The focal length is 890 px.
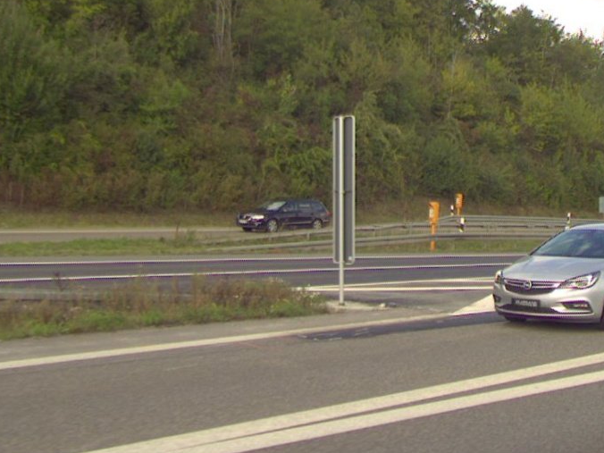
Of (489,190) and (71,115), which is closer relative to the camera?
(71,115)

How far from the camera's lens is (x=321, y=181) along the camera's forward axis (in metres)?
51.5

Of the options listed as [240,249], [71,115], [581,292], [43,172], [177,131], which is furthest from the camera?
[177,131]

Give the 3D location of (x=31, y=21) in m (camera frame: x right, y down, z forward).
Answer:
(-12.57, -9.20, 41.94)

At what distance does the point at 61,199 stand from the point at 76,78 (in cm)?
815

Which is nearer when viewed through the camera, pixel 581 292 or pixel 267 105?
pixel 581 292

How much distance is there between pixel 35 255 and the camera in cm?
2433

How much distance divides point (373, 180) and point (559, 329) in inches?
1758

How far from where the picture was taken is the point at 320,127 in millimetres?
54506

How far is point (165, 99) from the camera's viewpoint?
47969 mm

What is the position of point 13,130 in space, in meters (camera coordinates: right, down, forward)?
(-12.84, -4.16, 40.27)

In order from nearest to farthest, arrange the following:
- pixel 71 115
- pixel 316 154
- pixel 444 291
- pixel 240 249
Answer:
pixel 444 291, pixel 240 249, pixel 71 115, pixel 316 154

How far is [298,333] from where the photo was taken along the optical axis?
1151 cm

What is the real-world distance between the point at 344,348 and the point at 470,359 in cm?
157

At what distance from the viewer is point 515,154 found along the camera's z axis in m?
70.6

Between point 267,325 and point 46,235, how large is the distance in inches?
822

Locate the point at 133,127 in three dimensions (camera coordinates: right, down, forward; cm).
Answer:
(-854, -490, 4567)

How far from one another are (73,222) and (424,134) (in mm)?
31614

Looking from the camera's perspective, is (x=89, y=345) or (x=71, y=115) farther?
(x=71, y=115)

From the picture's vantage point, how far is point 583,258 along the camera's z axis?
12.4 metres

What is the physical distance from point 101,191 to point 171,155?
6.02 metres

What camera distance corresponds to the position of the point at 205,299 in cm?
1455

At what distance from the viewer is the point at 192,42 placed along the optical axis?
54210mm
